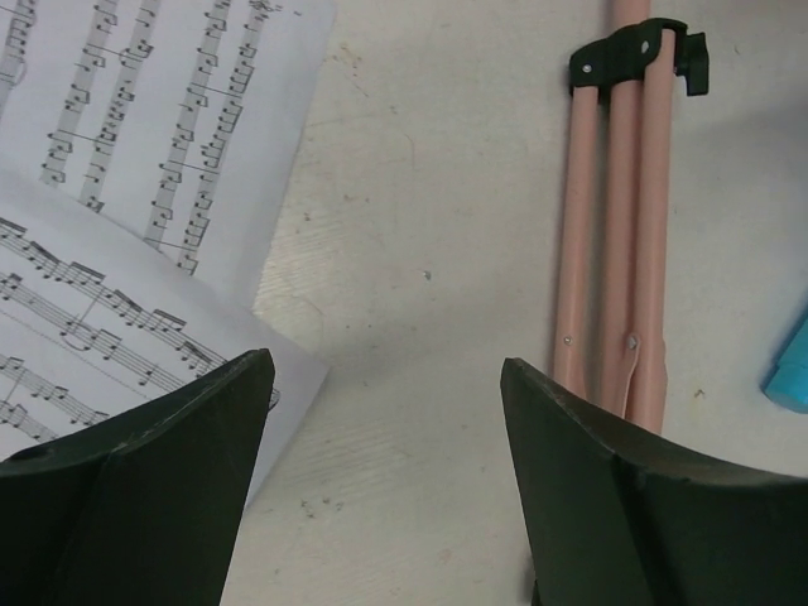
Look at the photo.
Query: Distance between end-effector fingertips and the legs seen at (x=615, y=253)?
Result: 17.6 centimeters
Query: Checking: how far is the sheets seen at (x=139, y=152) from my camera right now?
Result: 24.7 centimeters
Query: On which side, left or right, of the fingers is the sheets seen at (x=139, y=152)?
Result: left
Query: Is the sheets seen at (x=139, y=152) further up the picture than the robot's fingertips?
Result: yes
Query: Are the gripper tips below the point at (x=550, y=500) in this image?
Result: no
